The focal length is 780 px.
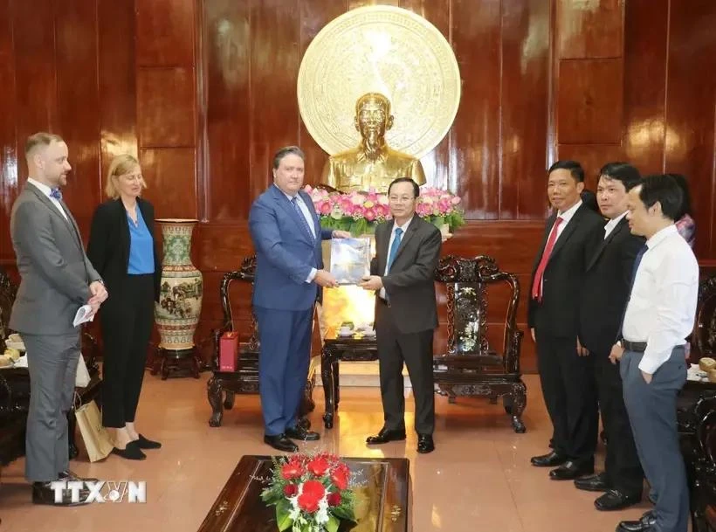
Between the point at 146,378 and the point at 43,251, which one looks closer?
the point at 43,251

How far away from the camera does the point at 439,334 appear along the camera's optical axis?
21.4ft

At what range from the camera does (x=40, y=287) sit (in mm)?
3277

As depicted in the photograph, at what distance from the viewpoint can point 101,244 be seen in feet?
12.8

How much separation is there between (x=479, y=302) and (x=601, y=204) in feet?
5.73

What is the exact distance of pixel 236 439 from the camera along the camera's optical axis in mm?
4445

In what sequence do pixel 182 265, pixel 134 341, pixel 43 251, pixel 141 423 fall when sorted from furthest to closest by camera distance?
1. pixel 182 265
2. pixel 141 423
3. pixel 134 341
4. pixel 43 251

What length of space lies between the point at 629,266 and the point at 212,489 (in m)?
2.14

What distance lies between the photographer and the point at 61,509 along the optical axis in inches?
134

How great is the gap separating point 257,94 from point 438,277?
264cm

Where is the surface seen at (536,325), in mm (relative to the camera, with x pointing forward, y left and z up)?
(3965, -907, -302)

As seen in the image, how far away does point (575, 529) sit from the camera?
3174 millimetres

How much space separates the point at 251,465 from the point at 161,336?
11.3ft

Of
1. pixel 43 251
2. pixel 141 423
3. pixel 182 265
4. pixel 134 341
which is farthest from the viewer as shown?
pixel 182 265

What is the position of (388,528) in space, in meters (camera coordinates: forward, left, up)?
(2.29, -0.09, -0.77)

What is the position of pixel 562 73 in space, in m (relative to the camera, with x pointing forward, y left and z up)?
(6.10, -1.60, 1.50)

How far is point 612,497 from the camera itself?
3398mm

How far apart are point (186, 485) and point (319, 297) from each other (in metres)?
1.34

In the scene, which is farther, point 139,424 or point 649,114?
point 649,114

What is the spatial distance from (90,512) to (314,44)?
4232 millimetres

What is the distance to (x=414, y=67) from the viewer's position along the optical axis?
637cm

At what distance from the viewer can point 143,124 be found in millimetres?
6363
